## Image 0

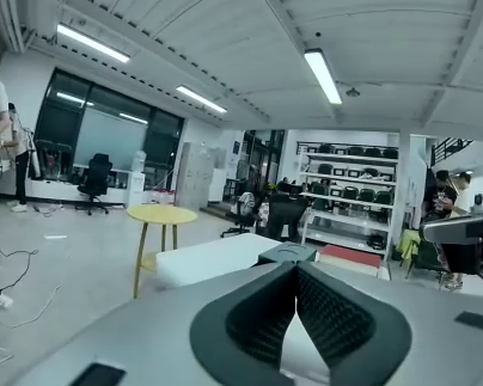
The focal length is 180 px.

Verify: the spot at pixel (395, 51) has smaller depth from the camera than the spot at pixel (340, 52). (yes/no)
yes

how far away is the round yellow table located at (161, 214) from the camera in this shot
about 1.58 m

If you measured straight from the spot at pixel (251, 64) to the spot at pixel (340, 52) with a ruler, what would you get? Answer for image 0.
about 1.40 m

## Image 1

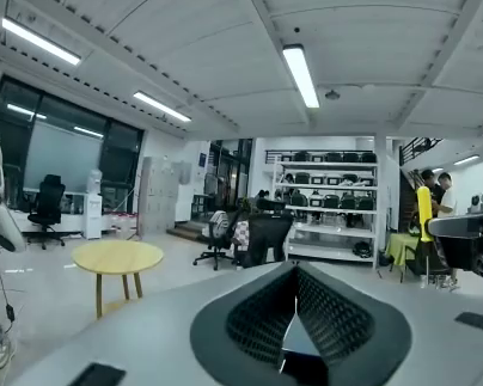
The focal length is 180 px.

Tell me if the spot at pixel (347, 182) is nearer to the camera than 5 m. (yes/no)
yes

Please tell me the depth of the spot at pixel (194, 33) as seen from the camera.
about 1.67 m

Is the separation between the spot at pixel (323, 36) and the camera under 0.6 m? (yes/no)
no

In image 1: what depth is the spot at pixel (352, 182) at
about 2.79 m

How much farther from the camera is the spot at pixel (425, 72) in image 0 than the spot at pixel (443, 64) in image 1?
0.37 m

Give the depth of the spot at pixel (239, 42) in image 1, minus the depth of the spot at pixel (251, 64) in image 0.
-0.75 m

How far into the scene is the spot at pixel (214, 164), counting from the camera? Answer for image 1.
about 5.87 m

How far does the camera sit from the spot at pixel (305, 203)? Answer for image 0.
about 2.16 m

